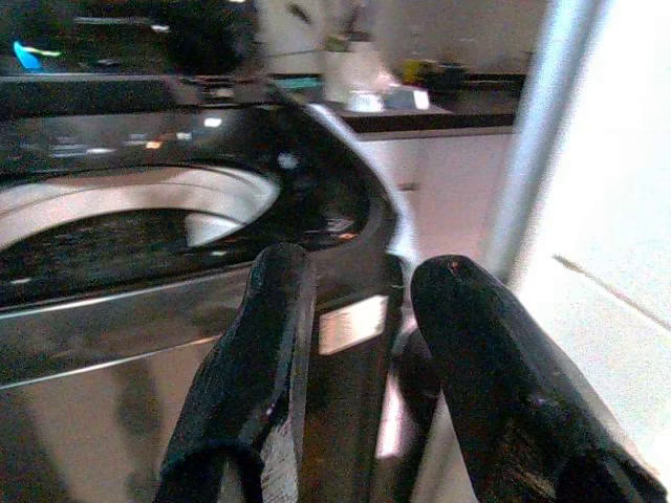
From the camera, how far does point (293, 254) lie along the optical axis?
98 millimetres

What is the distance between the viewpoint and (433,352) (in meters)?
0.09

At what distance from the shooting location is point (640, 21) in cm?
23.9

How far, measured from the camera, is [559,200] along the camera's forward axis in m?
0.30

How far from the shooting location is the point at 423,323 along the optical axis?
9.4 centimetres

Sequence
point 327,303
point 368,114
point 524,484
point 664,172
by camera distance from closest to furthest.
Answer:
point 524,484
point 664,172
point 327,303
point 368,114

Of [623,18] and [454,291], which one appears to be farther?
[623,18]

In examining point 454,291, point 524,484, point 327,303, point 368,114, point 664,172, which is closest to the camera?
point 524,484

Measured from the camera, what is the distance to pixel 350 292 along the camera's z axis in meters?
0.36

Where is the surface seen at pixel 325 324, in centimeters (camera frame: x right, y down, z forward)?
(-0.9, 6.7, 36.0)

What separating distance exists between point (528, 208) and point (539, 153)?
0.137 ft

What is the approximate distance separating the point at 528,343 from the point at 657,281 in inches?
9.55

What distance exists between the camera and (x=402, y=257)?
1.297 feet

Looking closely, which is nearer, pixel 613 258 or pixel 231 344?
pixel 231 344

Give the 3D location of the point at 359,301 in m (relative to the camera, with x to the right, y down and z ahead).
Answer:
(0.020, 0.048, 0.368)

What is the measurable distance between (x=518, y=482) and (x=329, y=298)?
11.49 inches

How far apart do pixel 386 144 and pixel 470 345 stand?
832 millimetres

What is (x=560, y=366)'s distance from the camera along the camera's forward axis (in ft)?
0.21

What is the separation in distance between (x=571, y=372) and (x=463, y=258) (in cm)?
3.5

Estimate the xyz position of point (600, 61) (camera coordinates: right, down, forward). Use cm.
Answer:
(16.3, -11.4, 25.9)

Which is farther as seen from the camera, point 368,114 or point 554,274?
point 368,114

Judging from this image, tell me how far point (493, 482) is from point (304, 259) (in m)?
0.06

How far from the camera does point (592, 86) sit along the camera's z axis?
0.27 meters
